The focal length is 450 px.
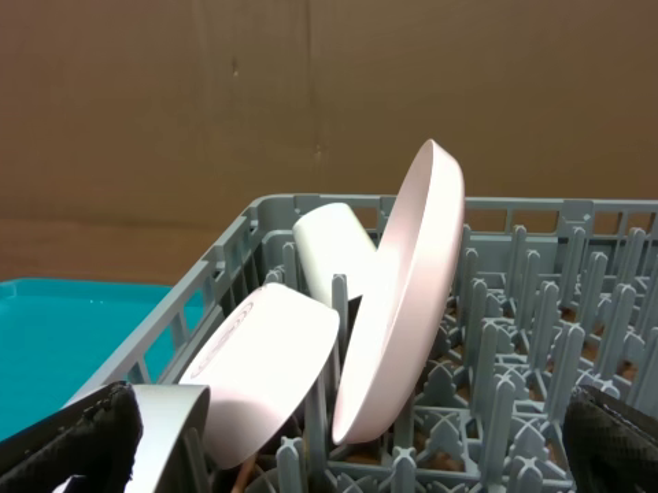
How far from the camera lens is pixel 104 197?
714 millimetres

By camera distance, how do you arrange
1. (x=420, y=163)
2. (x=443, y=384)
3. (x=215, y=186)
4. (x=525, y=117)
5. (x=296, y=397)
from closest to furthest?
(x=296, y=397) → (x=420, y=163) → (x=443, y=384) → (x=525, y=117) → (x=215, y=186)

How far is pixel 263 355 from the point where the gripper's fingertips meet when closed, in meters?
0.158

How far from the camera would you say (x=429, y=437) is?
0.286m

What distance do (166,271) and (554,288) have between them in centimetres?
44.0

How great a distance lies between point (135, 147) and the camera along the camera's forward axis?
66.1cm

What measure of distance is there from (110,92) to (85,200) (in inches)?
7.50

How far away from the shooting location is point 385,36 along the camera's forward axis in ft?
1.696

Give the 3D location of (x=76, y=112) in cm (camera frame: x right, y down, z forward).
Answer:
(-36.6, -19.4, 65.9)

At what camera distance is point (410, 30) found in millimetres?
509

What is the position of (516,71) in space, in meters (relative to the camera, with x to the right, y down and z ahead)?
(0.217, -0.202, 0.501)

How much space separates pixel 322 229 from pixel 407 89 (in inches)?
10.18

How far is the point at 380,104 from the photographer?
55.3 centimetres

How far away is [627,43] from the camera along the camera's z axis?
465 mm

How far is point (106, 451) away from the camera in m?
0.085

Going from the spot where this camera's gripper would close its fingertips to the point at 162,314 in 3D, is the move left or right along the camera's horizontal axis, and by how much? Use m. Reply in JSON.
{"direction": "left", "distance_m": 0.110}

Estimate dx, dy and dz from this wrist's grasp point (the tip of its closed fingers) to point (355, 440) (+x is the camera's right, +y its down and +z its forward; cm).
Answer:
(0.8, 5.3, 10.5)

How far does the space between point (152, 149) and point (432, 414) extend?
1.779 ft

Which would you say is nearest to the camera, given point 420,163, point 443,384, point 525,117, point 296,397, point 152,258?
point 296,397

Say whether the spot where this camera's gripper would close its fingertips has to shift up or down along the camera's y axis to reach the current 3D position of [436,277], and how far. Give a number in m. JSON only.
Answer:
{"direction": "up", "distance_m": 0.022}

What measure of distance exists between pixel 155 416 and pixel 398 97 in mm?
477

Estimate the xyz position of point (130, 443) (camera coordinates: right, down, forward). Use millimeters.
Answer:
(-41, 41, 94)

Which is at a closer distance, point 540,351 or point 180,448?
point 180,448

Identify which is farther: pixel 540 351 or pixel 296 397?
pixel 540 351

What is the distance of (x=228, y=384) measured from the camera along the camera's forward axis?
0.240 m

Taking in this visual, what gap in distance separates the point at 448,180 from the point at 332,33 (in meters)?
0.395

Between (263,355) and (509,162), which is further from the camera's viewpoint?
(509,162)
